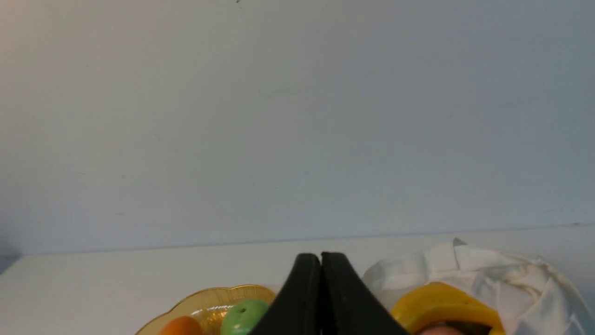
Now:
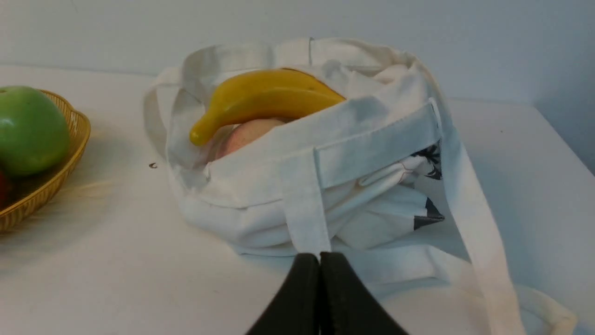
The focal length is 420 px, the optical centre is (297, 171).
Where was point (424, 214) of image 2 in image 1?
out of view
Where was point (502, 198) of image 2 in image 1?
out of view
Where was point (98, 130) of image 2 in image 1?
hidden
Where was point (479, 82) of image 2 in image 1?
out of view
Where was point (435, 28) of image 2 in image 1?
[569, 170]
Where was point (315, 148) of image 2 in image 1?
out of view
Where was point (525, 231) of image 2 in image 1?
out of view
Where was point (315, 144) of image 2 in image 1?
out of view
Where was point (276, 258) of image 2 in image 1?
out of view
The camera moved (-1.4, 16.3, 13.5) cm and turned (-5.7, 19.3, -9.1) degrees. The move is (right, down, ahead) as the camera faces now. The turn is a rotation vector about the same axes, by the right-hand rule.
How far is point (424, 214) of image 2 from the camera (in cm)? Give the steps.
Match in image 1: out of view, so can't triangulate
Estimated depth ≈ 29.3 cm
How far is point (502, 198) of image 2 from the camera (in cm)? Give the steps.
Match in image 1: out of view, so can't triangulate
Estimated depth ≈ 41.2 cm
